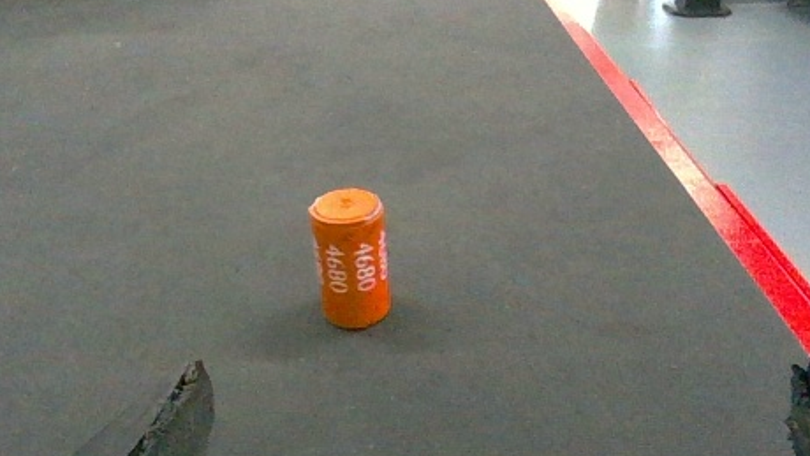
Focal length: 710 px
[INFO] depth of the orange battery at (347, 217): 406 mm
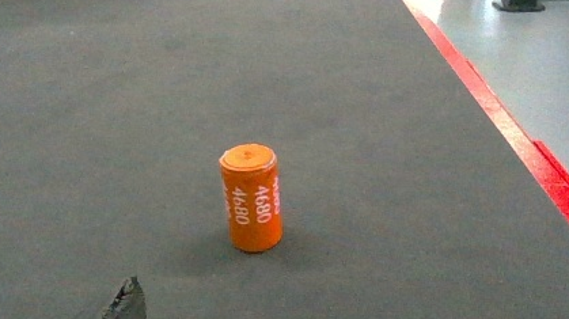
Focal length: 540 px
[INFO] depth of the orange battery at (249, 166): 404 mm
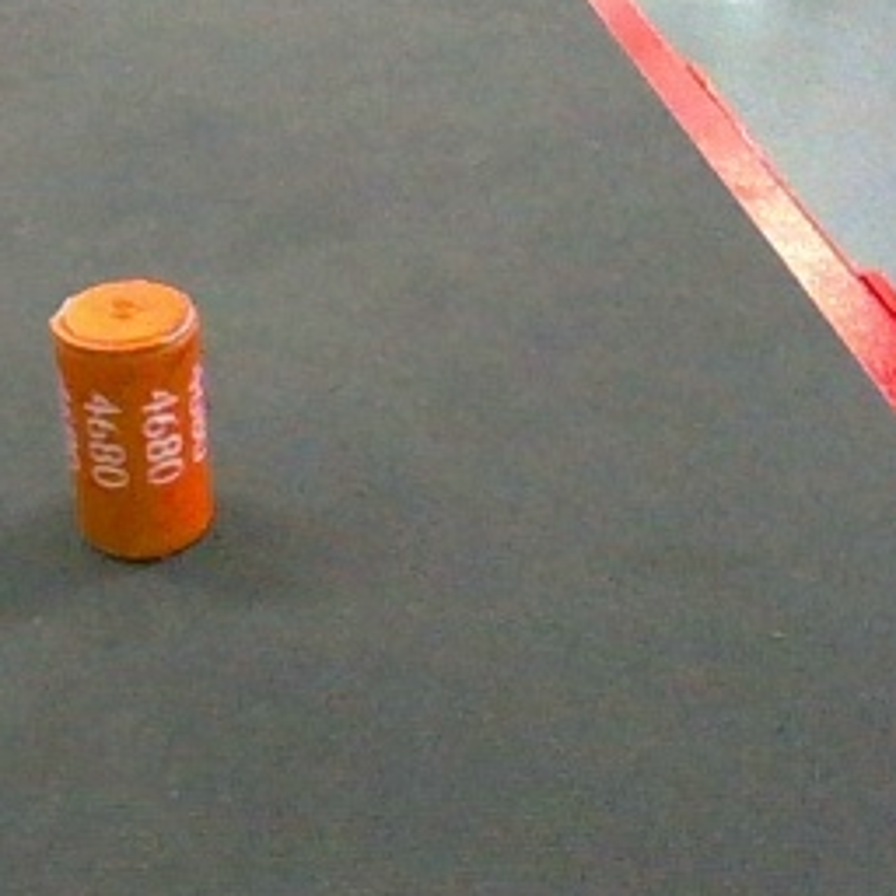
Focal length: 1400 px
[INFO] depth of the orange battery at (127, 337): 406 mm
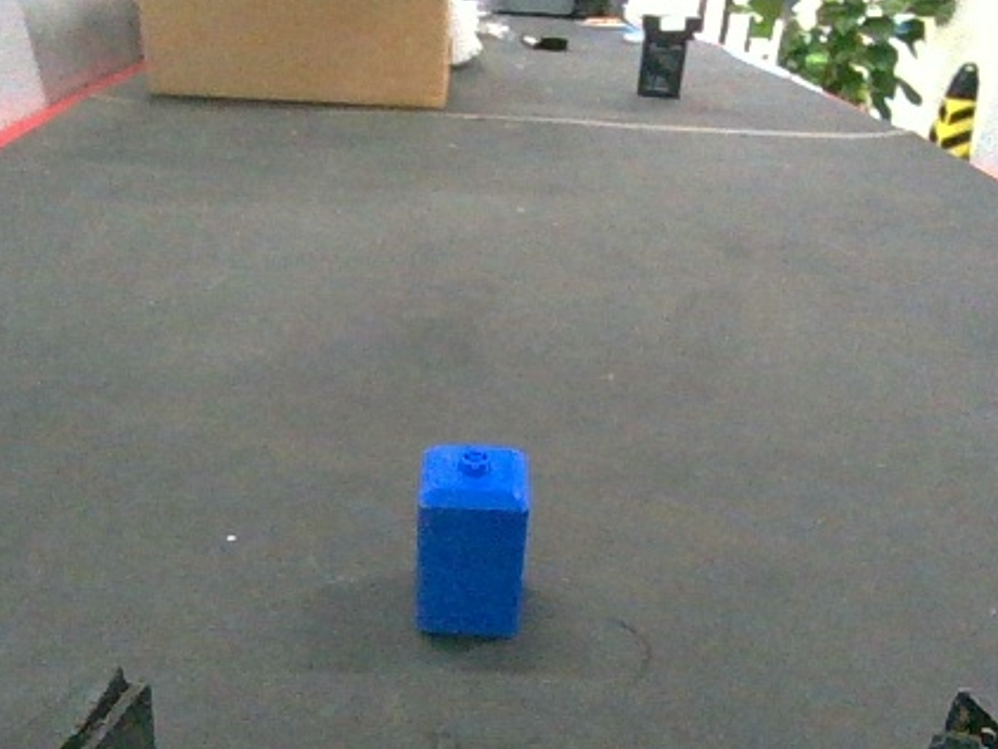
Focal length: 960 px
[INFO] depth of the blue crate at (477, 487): 390 mm
